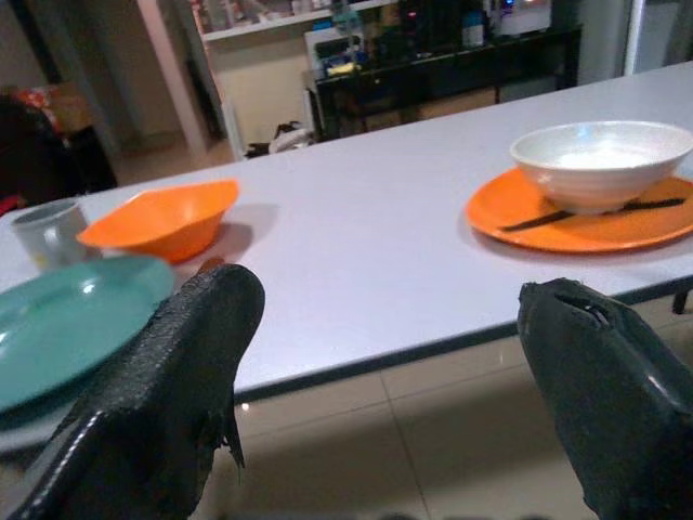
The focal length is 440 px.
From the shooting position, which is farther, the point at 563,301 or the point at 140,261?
the point at 140,261

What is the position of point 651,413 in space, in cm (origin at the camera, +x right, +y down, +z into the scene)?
(4.2, 2.1, 6.1)

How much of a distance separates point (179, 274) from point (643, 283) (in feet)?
1.481

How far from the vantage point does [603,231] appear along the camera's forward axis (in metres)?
0.416

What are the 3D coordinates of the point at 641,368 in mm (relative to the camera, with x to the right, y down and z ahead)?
(43, 16, 64)

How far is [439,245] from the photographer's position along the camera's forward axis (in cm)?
45.0

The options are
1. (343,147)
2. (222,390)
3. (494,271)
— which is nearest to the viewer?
(222,390)

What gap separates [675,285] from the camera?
13.63 inches

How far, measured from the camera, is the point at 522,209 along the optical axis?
0.476m

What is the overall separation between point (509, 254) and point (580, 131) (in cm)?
19.3

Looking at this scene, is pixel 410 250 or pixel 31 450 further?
pixel 410 250

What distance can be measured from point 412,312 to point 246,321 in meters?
0.281

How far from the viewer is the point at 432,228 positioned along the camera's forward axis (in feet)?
1.596

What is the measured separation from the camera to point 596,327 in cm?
7.4

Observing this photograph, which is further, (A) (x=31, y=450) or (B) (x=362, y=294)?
(B) (x=362, y=294)

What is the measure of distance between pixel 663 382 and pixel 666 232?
0.414 meters

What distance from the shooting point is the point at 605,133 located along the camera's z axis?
0.486m

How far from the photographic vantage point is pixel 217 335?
0.256ft

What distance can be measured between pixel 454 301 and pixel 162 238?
0.309 metres

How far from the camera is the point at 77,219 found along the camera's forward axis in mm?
500

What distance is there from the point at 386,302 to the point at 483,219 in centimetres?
15.5

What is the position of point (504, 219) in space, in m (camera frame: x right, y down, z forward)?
(0.161, -0.042, 0.460)

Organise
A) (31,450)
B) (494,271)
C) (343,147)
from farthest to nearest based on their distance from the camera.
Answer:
(343,147) → (494,271) → (31,450)
